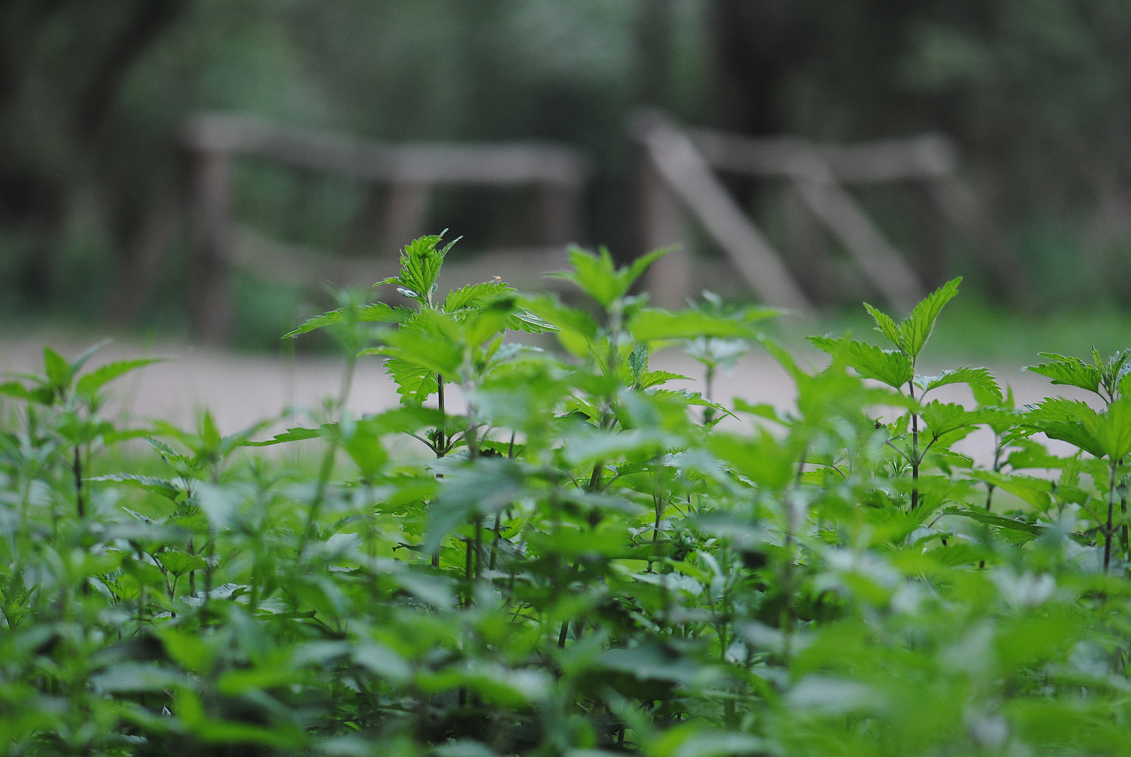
the green stem at (914, 446) depth value ... 4.1 feet
